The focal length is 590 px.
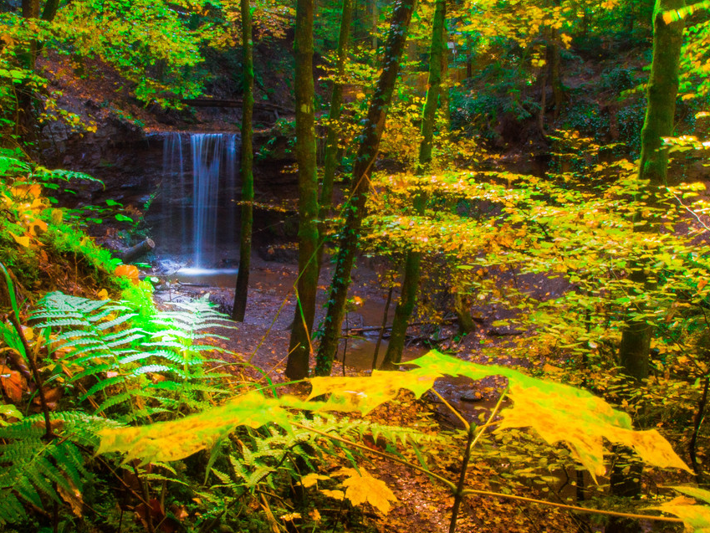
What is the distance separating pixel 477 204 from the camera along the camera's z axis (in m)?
15.6

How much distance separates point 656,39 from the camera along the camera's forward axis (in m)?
4.57

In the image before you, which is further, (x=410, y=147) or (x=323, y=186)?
(x=410, y=147)

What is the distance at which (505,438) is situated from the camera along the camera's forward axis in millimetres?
3443

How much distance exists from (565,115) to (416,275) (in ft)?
38.8

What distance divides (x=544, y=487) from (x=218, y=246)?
19.0m

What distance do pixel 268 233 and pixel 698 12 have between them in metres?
14.5

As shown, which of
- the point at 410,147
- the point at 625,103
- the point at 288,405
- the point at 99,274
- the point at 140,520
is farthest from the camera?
the point at 625,103

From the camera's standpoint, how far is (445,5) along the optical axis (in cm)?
978

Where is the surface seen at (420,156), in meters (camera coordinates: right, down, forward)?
(1.04, -1.81, 9.59)

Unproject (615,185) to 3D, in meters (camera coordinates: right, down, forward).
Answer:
(2.05, -0.66, 4.80)

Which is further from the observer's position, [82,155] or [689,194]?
[82,155]

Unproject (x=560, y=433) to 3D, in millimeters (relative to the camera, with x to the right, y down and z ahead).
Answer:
(363, 294, 1101)

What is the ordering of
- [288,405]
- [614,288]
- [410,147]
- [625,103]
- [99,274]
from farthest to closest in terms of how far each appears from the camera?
1. [625,103]
2. [410,147]
3. [614,288]
4. [99,274]
5. [288,405]

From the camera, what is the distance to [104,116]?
18412 mm

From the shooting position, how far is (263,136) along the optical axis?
21.4m

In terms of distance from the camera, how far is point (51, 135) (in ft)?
56.3

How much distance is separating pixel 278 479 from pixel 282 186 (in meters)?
20.6

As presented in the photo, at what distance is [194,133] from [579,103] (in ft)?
42.7

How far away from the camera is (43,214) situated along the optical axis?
3.35 meters

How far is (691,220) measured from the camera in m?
4.43

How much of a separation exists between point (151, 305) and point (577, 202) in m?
3.97

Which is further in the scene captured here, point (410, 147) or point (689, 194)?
point (410, 147)
